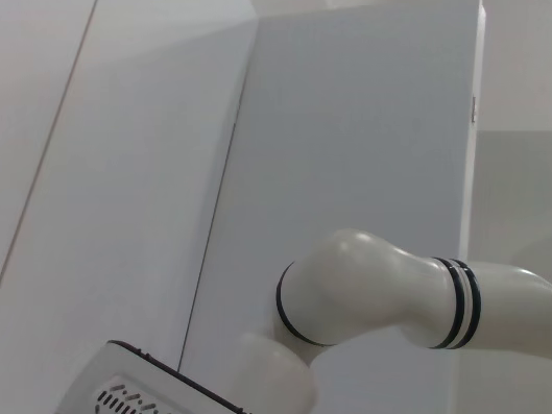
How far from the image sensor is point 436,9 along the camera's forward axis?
1.014 meters

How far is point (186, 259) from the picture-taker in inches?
35.62

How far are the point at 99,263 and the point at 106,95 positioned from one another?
19.5 centimetres

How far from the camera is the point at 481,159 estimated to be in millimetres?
1774

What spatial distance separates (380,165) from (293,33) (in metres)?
0.300

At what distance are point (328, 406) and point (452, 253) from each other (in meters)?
0.256

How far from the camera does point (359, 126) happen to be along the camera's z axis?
0.965m

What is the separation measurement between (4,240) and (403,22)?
0.698m

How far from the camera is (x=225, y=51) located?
1.006 m

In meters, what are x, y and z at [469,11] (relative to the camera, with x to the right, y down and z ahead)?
(0.295, -0.299, 0.999)

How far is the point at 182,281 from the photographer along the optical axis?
0.897 meters

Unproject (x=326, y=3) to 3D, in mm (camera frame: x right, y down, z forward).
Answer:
(123, -501, 1591)

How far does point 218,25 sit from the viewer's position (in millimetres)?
981

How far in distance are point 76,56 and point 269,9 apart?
25.78 inches

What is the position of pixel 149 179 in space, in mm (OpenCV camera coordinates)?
(-163, -35, 819)

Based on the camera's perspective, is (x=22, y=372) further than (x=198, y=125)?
No

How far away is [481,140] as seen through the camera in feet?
5.894

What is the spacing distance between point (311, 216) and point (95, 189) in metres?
0.331

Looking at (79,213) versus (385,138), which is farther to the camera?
(385,138)

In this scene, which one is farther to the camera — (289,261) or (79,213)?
(289,261)

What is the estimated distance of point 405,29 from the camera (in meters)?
1.014
